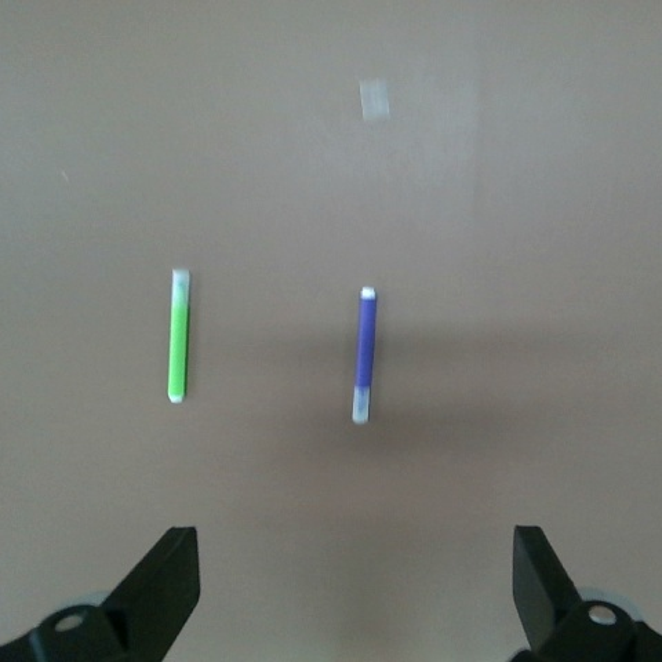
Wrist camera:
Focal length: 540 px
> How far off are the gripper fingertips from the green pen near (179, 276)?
422 mm
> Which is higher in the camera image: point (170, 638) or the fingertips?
the fingertips
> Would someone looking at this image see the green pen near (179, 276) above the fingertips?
yes
